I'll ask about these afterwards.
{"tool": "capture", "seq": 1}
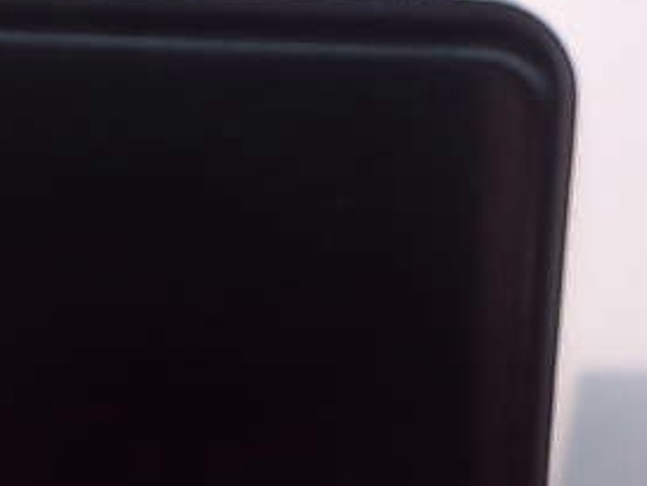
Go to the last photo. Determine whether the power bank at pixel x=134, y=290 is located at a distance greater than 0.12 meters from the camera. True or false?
False.
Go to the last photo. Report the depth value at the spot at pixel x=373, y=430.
Approximately 0.085 meters.
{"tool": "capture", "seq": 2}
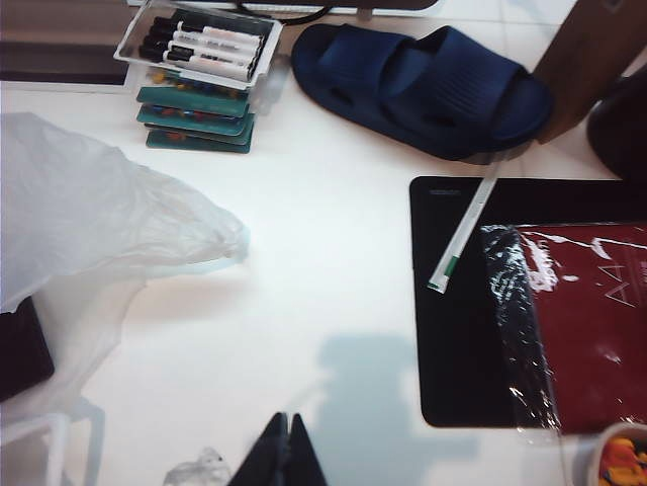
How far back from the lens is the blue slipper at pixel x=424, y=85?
Approximately 0.503 meters.
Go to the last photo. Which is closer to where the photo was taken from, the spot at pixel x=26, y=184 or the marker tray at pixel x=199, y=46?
The spot at pixel x=26, y=184.
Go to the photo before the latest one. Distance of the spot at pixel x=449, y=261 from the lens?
Approximately 0.084 meters.
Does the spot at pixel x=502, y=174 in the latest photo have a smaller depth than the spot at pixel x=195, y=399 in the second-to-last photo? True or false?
False.
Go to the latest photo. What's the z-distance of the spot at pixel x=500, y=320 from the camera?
Approximately 0.498 meters.
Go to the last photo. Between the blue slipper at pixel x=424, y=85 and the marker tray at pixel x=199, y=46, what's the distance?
Approximately 0.270 meters.
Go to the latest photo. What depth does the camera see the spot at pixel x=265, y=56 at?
Approximately 0.524 meters.
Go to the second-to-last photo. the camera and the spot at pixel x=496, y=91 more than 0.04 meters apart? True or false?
True.
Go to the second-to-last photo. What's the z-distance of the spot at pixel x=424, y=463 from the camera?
Approximately 0.086 meters.
